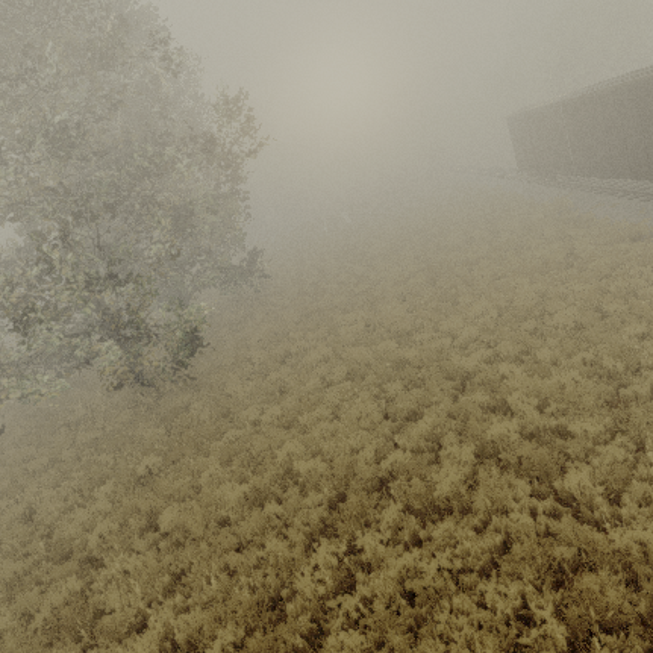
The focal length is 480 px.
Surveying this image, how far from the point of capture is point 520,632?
6.10 meters

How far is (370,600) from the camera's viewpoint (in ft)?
23.3

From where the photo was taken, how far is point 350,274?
24.0 m

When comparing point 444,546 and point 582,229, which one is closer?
point 444,546

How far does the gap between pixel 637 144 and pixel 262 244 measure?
34290mm

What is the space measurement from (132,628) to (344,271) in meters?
20.6

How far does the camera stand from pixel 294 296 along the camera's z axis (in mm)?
24718

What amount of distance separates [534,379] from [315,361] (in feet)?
23.9

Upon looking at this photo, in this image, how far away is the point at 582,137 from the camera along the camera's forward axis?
21101 millimetres

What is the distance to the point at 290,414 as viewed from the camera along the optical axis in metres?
12.3

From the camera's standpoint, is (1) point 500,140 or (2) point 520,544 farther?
(1) point 500,140

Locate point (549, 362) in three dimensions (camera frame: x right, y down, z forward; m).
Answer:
(4.98, 0.76, 10.96)

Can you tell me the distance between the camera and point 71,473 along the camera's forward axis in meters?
13.5

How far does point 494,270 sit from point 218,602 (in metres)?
14.2

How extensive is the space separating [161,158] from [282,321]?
28.8ft

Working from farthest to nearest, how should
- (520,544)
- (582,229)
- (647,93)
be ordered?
(582,229)
(647,93)
(520,544)

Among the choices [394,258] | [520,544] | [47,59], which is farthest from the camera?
[394,258]

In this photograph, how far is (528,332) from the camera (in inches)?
467

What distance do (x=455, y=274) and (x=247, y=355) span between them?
28.7 feet

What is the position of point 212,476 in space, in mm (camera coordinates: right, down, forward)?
(-2457, 3174, 10945)

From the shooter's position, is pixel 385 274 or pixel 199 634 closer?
pixel 199 634

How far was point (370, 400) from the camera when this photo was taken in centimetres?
1175

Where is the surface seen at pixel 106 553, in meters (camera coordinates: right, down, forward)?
(-4.19, 4.26, 9.83)
